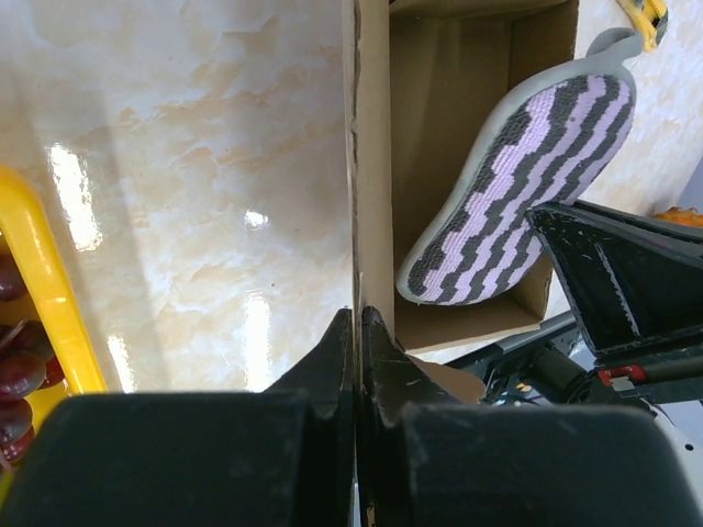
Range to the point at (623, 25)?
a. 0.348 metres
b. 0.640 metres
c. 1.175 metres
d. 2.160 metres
a
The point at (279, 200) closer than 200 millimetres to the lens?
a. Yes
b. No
b
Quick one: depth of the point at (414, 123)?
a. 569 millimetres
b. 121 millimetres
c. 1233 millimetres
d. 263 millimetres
d
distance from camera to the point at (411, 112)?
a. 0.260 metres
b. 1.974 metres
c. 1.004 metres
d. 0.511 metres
a
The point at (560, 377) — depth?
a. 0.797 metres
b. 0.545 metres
b
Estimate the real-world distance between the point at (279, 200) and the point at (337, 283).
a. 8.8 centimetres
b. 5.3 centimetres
a
